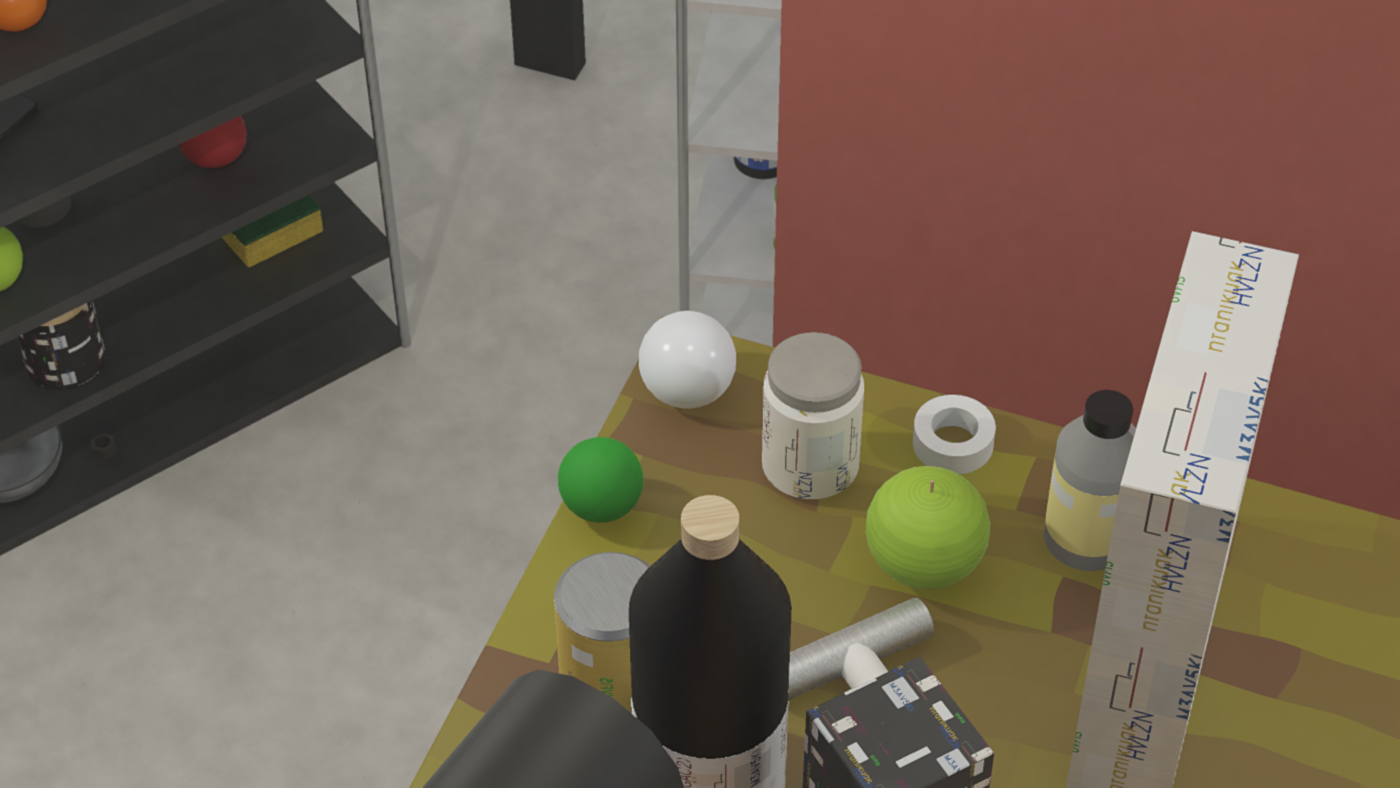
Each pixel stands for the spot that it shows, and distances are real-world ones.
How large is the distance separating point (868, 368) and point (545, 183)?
43.10 inches

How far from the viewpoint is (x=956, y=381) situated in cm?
226.2

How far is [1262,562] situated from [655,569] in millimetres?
513

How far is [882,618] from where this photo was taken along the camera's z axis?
168.9 centimetres

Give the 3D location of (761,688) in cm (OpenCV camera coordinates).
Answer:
(3.3, 15.8, 143.3)

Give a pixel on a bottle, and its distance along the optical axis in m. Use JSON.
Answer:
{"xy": [713, 654], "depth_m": 1.403}

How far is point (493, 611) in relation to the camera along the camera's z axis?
2.87 meters

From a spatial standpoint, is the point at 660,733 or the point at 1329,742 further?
the point at 1329,742

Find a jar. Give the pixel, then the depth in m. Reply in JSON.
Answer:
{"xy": [812, 416], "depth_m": 1.722}

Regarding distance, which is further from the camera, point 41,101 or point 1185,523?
point 41,101

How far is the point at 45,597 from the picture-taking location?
2.88 m

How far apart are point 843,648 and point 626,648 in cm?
16.8

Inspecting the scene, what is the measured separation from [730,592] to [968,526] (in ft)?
1.11

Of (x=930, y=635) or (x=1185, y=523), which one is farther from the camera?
(x=930, y=635)

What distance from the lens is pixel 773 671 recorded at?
1.43 metres

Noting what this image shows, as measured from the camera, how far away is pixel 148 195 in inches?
111.86

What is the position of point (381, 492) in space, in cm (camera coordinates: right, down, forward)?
(-35.5, 11.0, 297.6)

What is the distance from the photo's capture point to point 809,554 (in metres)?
1.76

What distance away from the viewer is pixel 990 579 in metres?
1.74
